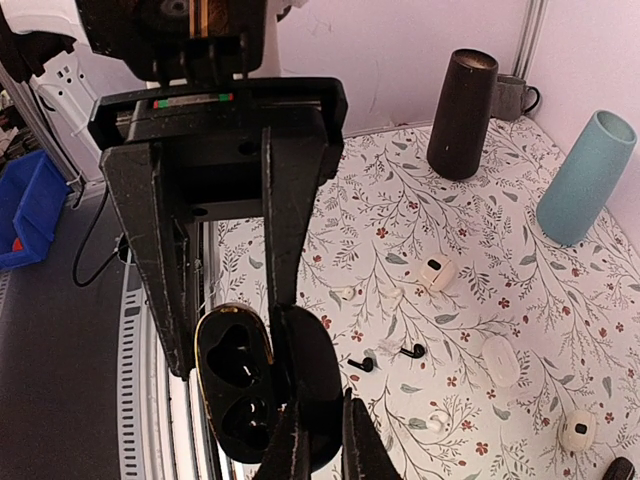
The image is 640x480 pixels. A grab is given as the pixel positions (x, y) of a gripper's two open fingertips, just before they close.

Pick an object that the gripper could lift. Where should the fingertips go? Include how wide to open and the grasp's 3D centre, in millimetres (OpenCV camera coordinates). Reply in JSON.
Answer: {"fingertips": [[476, 368], [518, 357]], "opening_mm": 63, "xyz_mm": [221, 156, 368]}

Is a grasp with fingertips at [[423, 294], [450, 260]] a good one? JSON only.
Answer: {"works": true}

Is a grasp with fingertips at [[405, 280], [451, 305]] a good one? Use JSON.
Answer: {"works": false, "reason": "slips"}

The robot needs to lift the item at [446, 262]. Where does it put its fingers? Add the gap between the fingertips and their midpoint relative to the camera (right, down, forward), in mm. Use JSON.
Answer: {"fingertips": [[419, 262], [452, 289]], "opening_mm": 61, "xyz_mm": [157, 52, 449]}

